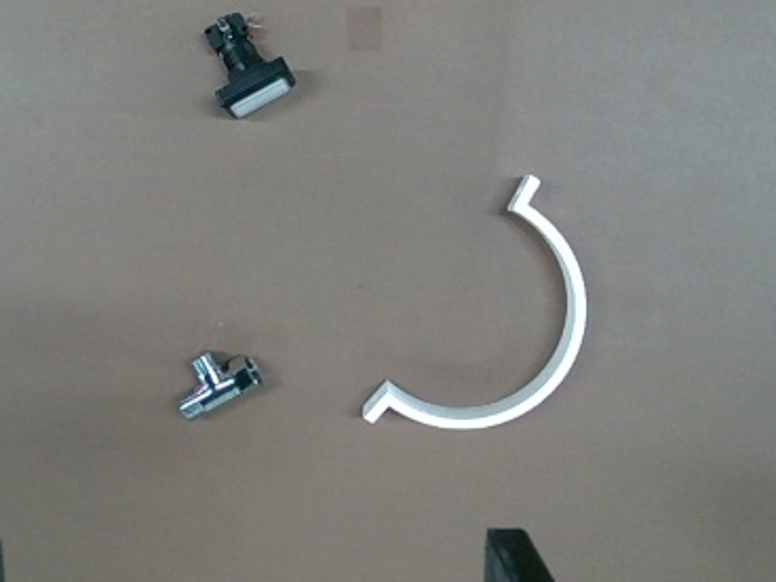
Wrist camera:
### i need the depth for the black-capped silver-stemmed button seen at (247, 83)
(Unit: cm)
53.1

### how far left or right do the fingers have to go to be in line with the black-capped silver-stemmed button seen at (247, 83)
(Unit: cm) Count right as positive.
-2.4

### Is moving up or moving down in the wrist cam view what aims the gripper at the black-capped silver-stemmed button seen at (247, 83)?
up

